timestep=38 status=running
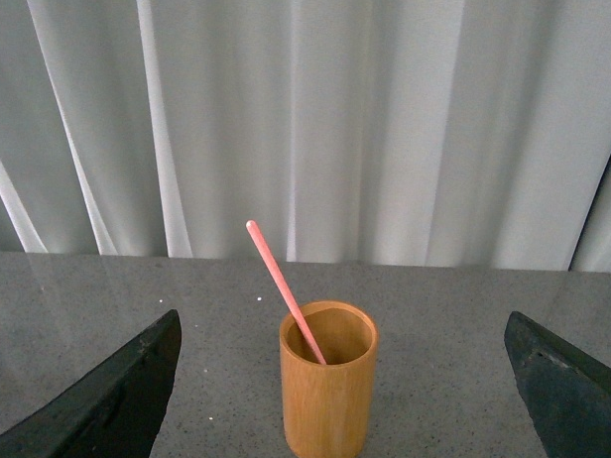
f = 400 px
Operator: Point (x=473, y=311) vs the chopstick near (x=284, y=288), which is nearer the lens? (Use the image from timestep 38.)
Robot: the chopstick near (x=284, y=288)
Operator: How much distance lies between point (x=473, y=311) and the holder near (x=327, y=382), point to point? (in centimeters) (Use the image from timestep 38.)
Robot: Estimated: 32.6 cm.
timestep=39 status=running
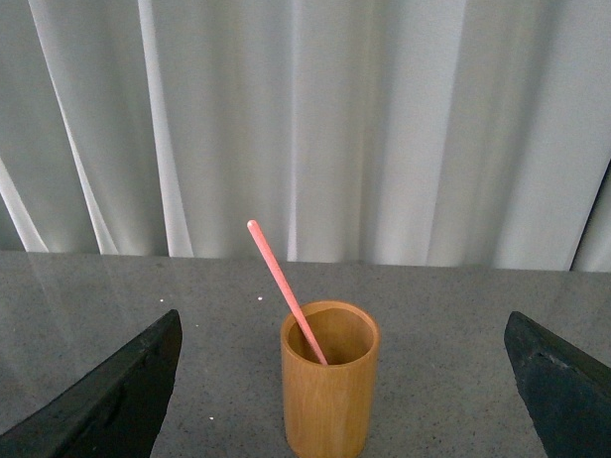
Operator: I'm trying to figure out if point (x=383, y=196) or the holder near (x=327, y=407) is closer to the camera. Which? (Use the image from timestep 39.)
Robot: The holder near (x=327, y=407), I think.
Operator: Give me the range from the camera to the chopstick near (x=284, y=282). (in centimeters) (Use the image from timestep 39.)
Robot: Depth: 33.2 cm.
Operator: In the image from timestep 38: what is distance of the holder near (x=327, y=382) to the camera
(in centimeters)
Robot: About 29.7 cm from the camera.
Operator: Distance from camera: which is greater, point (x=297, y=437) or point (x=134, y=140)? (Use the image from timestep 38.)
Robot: Point (x=134, y=140), by depth.
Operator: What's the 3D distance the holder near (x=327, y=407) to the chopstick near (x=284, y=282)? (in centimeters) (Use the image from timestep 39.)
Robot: I get 10.6 cm.
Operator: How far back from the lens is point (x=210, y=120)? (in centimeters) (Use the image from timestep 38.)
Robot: Maybe 54.3 cm.
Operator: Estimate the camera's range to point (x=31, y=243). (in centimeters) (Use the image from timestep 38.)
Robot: Roughly 67.1 cm.
